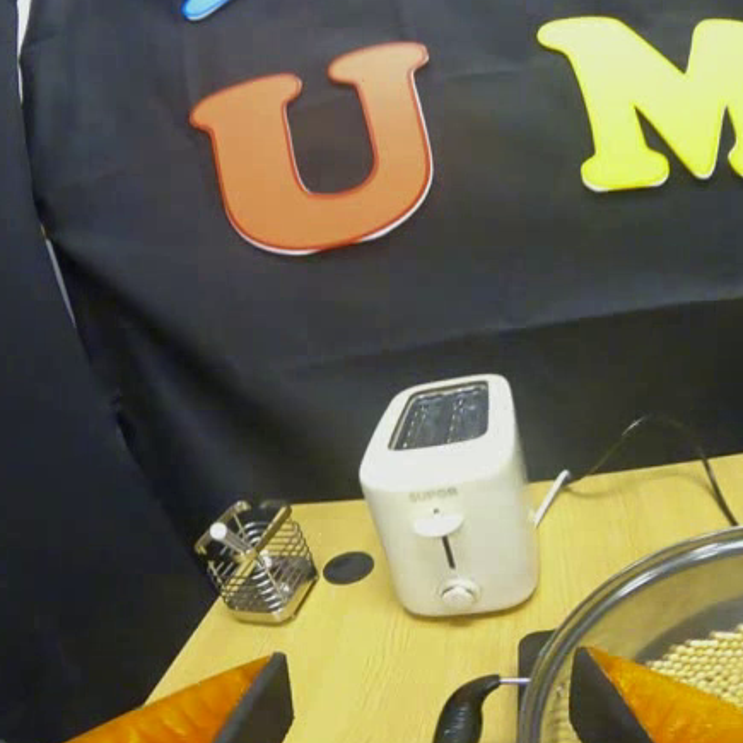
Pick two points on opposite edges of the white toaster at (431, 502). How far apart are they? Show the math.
Actual span: about 12.0 cm
Edges: (372, 513), (524, 485)
Apparent span = sqrt((524 - 372)^2 + (513 - 485)^2) = 155 px
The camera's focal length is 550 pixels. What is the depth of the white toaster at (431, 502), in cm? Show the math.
Depth = focal length * actual span / apparent span = 550 * 12.0 / 155 = 42.6 cm
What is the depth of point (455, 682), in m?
0.386
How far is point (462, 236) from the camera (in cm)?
61.6
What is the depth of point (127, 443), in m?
0.701
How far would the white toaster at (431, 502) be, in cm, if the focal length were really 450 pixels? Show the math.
Depth = focal length * actual span / apparent span = 450 * 12.0 / 155 = 34.8 cm
